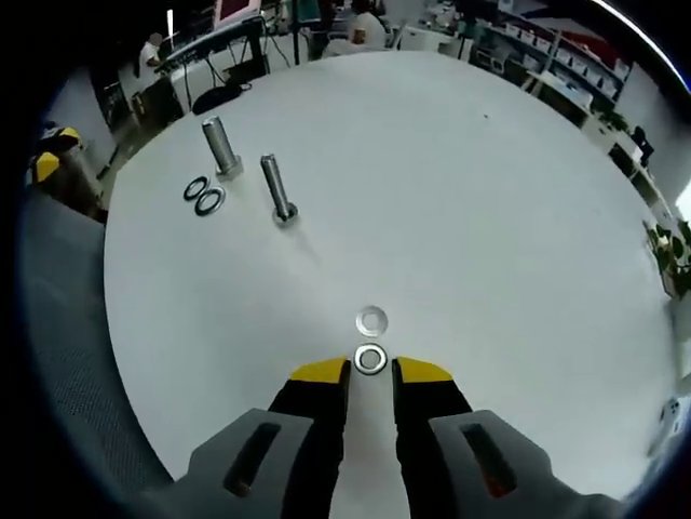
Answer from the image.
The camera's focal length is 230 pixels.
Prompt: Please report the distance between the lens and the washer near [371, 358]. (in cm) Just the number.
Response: 12.7

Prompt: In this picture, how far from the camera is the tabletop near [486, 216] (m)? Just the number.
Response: 0.184

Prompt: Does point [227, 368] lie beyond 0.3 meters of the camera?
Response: no

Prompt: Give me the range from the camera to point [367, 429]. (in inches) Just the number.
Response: 4.2

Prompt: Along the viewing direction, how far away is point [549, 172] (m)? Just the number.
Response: 0.239

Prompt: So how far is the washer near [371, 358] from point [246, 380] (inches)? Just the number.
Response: 3.2

